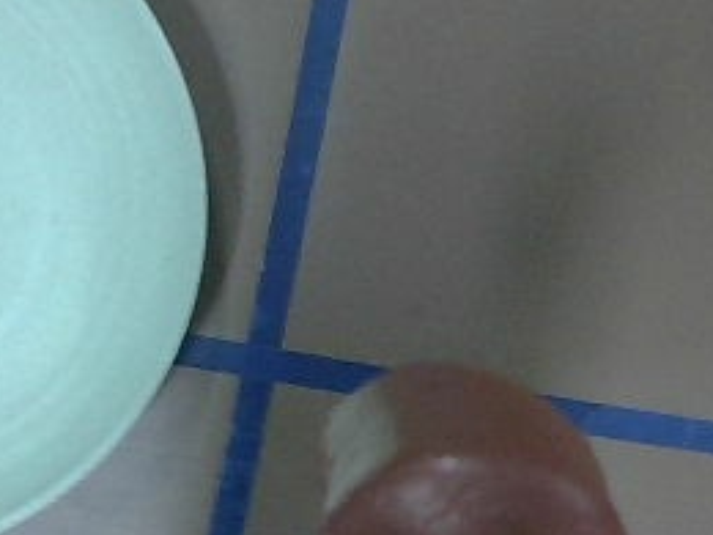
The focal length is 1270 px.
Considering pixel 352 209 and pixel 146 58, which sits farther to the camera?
pixel 352 209

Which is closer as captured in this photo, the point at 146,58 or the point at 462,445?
the point at 462,445

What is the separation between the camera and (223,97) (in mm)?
362

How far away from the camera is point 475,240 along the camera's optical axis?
0.372 m

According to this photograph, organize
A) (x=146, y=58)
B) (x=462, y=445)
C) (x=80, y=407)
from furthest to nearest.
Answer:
(x=80, y=407) > (x=146, y=58) > (x=462, y=445)

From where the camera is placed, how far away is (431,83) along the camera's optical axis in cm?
36.4

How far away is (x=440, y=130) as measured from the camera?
366mm

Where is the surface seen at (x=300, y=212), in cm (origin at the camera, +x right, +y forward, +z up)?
(-1.6, 36.9, 1.6)

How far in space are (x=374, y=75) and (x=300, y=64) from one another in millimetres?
21

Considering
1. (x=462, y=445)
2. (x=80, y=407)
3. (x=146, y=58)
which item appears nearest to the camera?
(x=462, y=445)

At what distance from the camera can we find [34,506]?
35.2cm

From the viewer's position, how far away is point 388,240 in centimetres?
37.1

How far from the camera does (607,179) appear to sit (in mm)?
370

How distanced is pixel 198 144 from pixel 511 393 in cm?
19.4

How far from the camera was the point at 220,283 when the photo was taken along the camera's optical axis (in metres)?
0.371

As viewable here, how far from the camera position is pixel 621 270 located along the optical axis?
375 millimetres

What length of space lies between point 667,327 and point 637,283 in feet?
0.054

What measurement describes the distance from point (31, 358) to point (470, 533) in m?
0.250

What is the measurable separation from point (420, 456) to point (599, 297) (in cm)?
24.1

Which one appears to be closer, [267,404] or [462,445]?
[462,445]

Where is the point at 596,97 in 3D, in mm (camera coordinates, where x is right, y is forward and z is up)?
(70, 366, 49)

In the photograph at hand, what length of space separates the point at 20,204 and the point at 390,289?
4.28 inches

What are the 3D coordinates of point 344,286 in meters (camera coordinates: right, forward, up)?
(-0.004, 0.373, -0.006)
